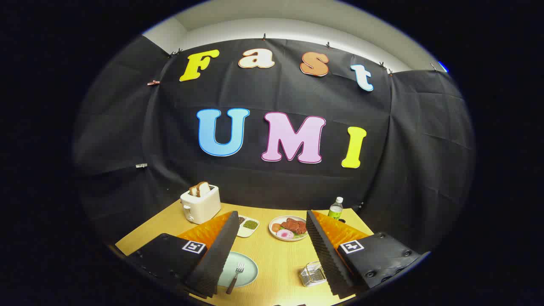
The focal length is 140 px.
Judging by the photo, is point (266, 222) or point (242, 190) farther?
point (242, 190)

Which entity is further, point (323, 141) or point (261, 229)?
point (323, 141)

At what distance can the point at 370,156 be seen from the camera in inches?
30.27

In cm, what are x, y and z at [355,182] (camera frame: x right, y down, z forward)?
(52.8, 18.1, 80.1)

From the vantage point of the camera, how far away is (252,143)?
2.417 ft

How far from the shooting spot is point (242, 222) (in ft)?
1.966

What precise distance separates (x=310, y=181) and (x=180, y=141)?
0.844m

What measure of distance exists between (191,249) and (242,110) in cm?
74.1

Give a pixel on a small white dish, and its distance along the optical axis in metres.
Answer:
(247, 225), 0.584 metres

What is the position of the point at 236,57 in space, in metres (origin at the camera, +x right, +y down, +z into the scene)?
(-0.245, -0.728, 0.622)

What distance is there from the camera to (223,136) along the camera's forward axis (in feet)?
2.372

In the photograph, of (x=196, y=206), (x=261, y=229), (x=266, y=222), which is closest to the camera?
(x=196, y=206)

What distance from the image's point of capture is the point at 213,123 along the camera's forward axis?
0.702 meters

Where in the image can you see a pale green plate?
(248,267)

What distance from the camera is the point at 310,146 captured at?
2.429 feet

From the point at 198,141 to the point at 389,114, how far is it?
131.1 centimetres

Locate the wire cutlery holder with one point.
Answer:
(312,274)

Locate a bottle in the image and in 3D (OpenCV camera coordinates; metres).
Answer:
(335, 208), at (0.255, 0.241, 0.515)

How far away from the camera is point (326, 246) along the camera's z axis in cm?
7.4

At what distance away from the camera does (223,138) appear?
0.725 meters

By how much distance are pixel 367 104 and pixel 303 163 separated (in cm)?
63.4

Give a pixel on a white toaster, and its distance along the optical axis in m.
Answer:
[200, 204], 0.526 m
